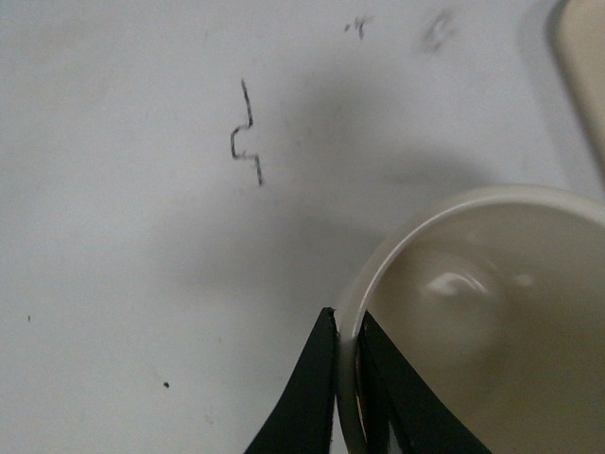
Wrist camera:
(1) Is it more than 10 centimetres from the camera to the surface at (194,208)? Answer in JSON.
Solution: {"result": true}
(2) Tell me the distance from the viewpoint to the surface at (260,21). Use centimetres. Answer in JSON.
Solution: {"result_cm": 24.2}
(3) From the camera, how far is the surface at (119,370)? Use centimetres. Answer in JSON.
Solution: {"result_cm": 19.4}
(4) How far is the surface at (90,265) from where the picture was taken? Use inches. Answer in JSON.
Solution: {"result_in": 8.3}
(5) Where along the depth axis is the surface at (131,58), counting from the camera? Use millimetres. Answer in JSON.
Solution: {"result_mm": 249}
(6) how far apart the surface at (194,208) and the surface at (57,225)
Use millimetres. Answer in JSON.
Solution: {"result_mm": 86}
